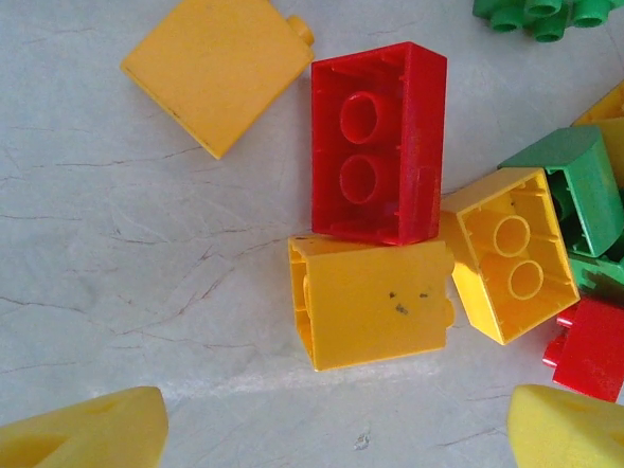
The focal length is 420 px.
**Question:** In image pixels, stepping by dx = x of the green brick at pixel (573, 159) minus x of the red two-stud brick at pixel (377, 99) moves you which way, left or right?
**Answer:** right

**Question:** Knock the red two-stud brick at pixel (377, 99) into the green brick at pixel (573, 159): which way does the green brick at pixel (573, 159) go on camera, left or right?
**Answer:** right

